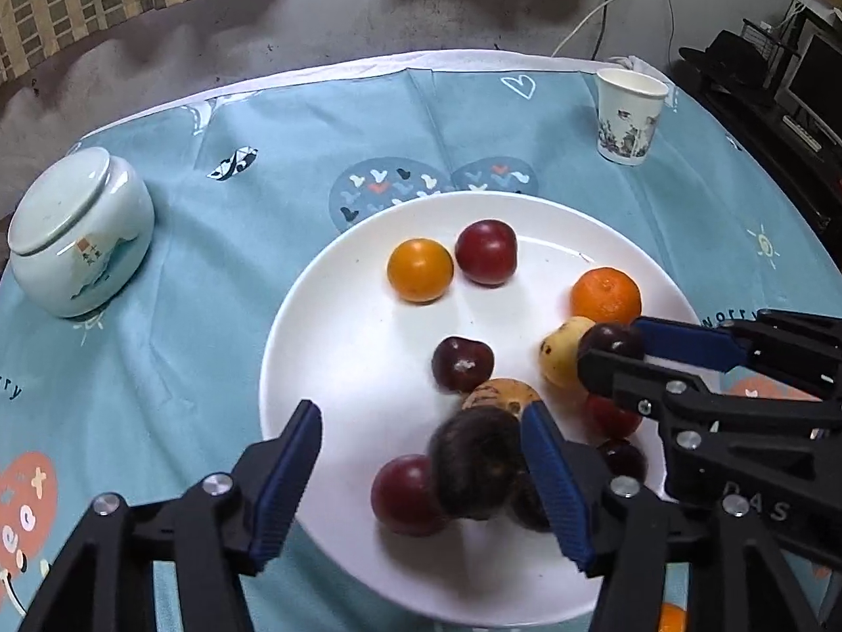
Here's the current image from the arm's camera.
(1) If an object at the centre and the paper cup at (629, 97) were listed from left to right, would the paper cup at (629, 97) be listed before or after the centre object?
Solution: After.
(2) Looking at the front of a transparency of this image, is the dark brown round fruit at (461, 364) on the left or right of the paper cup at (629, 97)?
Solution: Left.
